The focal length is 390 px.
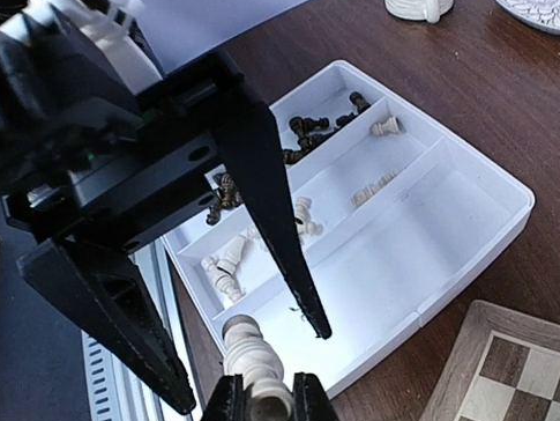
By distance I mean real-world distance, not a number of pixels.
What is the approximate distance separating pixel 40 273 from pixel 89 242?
0.027m

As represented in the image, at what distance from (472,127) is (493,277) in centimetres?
16.0

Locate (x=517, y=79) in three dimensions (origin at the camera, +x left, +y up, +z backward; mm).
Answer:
(-275, 144, -375)

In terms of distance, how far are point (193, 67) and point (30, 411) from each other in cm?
44.8

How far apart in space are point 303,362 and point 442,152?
0.740ft

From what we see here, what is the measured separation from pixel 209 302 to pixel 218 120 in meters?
0.256

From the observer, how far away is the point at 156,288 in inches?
15.35

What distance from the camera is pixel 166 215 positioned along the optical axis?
0.163 meters

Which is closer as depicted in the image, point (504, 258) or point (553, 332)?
point (553, 332)

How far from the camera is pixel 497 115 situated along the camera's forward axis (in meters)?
0.362

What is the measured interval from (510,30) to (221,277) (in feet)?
1.531

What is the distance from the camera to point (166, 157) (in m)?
0.118

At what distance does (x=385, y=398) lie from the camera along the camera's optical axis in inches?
10.62

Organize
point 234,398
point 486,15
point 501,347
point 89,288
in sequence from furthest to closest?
point 486,15 > point 501,347 > point 89,288 > point 234,398

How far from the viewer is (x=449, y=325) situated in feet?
0.923

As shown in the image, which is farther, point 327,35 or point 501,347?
point 327,35

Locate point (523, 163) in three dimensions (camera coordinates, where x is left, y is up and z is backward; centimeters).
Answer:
(-23.4, 4.1, -32.5)

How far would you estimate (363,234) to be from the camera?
344 millimetres

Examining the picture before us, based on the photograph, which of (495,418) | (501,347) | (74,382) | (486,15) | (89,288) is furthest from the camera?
(486,15)

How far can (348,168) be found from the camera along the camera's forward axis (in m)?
0.386

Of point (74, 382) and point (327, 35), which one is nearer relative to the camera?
point (74, 382)

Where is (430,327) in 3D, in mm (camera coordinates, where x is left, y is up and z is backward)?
(-119, -93, -286)

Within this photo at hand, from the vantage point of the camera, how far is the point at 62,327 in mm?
401
